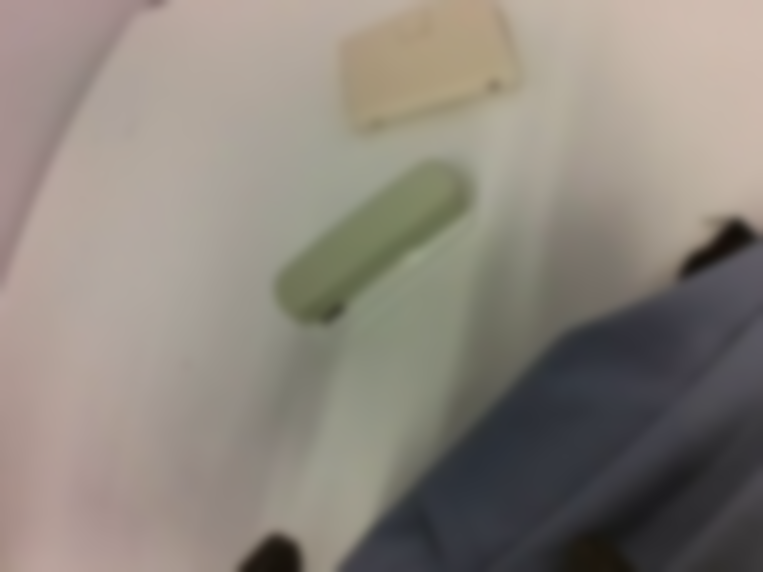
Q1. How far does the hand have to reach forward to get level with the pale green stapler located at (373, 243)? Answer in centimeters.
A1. roughly 15.4 cm

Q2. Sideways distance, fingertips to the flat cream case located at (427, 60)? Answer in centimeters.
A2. 0.9 cm to the left

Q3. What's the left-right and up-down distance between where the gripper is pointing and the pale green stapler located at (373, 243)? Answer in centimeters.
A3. 3.2 cm to the left and 1.2 cm up

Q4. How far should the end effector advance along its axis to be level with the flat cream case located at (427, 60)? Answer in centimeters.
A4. roughly 25.0 cm

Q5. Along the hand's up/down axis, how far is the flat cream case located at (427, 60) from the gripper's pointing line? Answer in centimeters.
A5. 9.6 cm up

